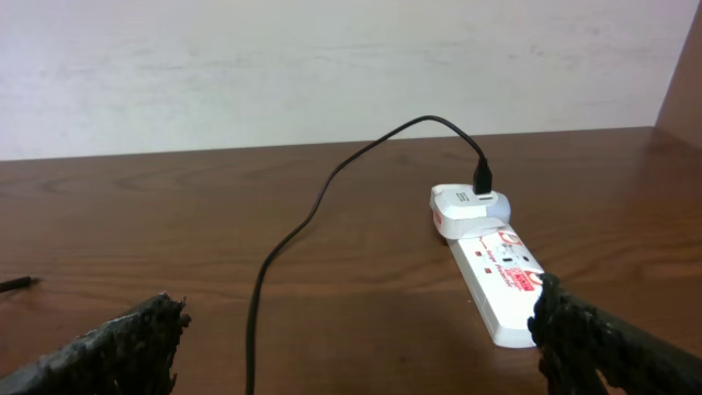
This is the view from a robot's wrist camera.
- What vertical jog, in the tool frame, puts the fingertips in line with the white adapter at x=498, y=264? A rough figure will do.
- down: 4 in
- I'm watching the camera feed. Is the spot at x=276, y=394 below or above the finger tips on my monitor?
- below
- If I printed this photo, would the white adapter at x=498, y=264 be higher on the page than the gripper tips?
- yes
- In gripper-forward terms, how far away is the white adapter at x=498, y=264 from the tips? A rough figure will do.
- around 7 in
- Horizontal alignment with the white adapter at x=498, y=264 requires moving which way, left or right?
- right
